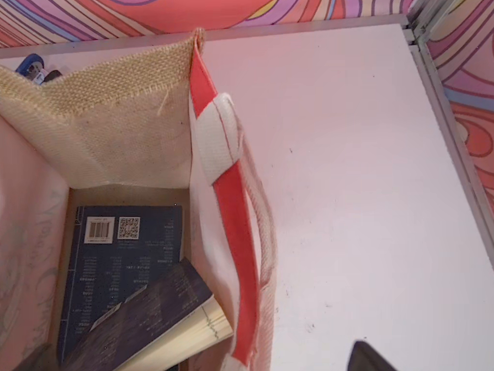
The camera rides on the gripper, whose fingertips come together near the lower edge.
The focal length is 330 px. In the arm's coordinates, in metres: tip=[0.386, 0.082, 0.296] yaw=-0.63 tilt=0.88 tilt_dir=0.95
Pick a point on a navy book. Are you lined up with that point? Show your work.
Navy book: pixel (128, 239)
Going straight down, the gripper lands at: (207, 345)
Gap right in the picture: about -0.094 m
Gap up in the picture: about 0.098 m
Picture right, in the arm's axes = (cos(yaw), sin(yaw)) = (cos(-0.63), sin(-0.63)) = (0.808, -0.589)
Picture up, in the arm's axes = (-sin(yaw), cos(yaw)) = (0.589, 0.808)
Move = gap right * picture right + gap up * picture up = -0.094 * (0.808, -0.589) + 0.098 * (0.589, 0.808) = (-0.018, 0.135) m
Goal = tip + move = (0.386, 0.082) + (-0.018, 0.135) = (0.368, 0.217) m
Length of the move = sqrt((-0.018)^2 + 0.135^2) = 0.136 m
Lined up (within 0.02 m)? 0.136 >= 0.02, so no
